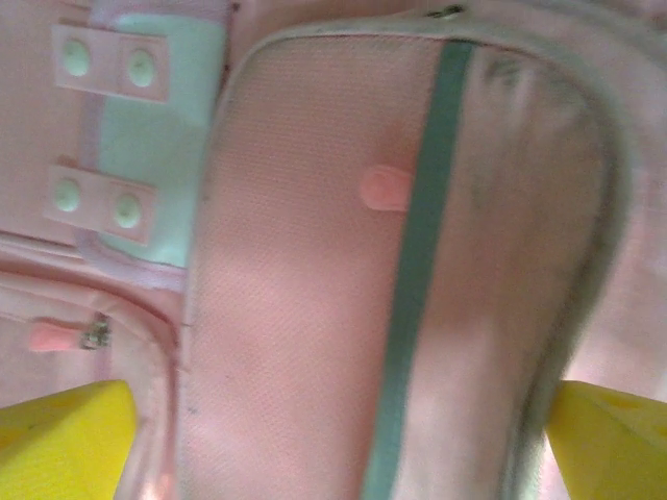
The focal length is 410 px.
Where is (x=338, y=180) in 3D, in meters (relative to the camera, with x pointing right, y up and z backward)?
(0.002, 0.019, -0.110)

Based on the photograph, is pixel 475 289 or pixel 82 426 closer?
pixel 82 426

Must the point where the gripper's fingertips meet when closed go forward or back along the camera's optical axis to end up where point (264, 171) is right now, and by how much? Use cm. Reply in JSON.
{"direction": "forward", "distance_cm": 2.3}

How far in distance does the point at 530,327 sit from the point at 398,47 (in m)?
0.075

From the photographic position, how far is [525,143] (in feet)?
0.321

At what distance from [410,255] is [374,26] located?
5.9 cm

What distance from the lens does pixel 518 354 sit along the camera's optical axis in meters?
0.097

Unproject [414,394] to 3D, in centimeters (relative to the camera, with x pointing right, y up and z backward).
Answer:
(2.1, -3.7, -10.7)

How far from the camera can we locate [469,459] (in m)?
0.101

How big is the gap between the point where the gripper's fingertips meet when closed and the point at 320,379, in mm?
26

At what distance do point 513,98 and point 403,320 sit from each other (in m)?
0.060

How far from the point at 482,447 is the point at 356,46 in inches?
4.14

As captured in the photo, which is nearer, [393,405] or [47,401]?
[47,401]

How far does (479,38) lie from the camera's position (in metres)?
0.095

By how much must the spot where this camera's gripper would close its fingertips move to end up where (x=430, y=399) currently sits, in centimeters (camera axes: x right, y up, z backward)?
(2.4, -0.4, -1.2)

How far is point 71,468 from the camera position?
7.2 cm

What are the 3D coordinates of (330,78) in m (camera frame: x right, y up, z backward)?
(0.000, 0.046, -0.108)

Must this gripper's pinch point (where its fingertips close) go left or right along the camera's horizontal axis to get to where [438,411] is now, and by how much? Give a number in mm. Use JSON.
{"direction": "right", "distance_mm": 26}

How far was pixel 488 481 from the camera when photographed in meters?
0.099

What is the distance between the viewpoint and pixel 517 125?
0.098m

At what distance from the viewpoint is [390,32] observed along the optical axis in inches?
4.01

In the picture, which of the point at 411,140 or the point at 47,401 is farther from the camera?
the point at 411,140

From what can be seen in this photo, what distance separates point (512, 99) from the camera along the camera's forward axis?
97mm

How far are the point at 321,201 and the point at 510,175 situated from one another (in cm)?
4.8

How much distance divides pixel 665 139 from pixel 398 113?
61 millimetres
